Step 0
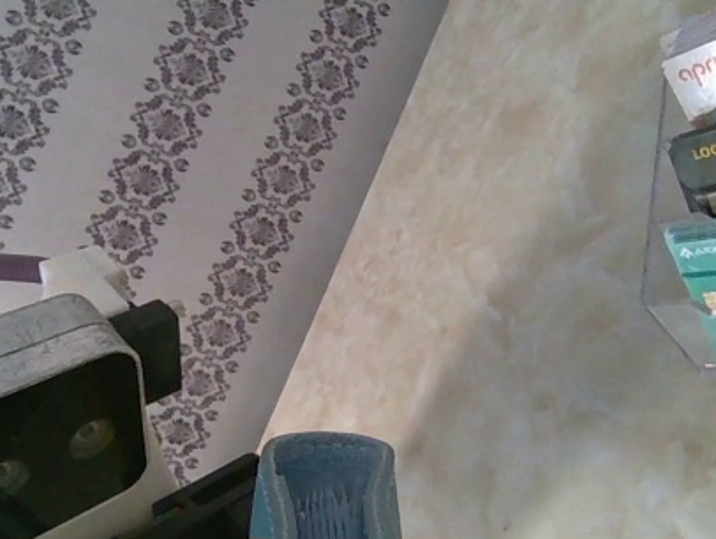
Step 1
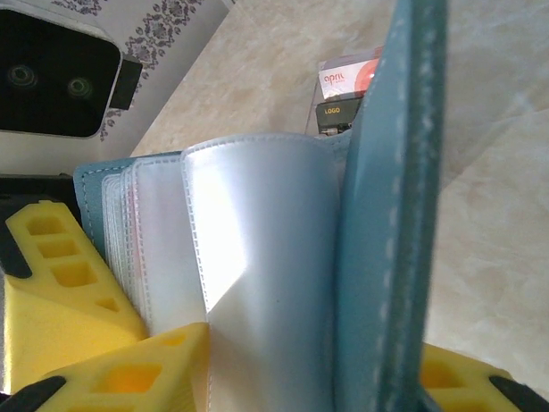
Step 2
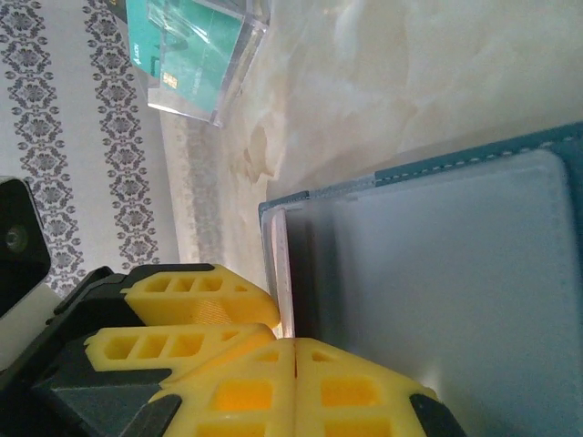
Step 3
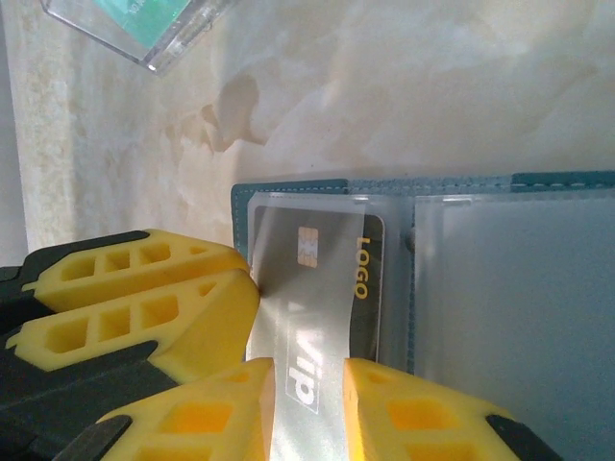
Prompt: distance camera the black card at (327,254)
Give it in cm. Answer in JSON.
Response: {"answer_cm": 10.2}

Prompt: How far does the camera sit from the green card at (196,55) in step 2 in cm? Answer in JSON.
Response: {"answer_cm": 17.8}

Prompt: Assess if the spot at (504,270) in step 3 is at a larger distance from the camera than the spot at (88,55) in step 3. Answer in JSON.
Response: {"answer": false}

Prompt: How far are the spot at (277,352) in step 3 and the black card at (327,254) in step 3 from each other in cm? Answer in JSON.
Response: {"answer_cm": 4.2}

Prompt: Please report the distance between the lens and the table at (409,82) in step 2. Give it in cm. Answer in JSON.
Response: {"answer_cm": 8.1}

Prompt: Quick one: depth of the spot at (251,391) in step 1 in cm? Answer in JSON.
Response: {"answer_cm": 8.6}

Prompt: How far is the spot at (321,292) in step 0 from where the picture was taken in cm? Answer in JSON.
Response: {"answer_cm": 77.8}

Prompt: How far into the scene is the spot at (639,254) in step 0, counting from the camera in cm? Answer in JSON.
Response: {"answer_cm": 35.8}

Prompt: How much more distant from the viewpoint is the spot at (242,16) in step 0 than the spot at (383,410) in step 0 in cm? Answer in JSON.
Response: {"answer_cm": 19.6}

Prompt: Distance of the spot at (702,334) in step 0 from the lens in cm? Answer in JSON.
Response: {"answer_cm": 28.0}

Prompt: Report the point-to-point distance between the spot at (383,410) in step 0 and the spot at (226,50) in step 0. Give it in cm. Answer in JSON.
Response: {"answer_cm": 40.9}

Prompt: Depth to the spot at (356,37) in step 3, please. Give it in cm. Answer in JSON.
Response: {"answer_cm": 10.2}

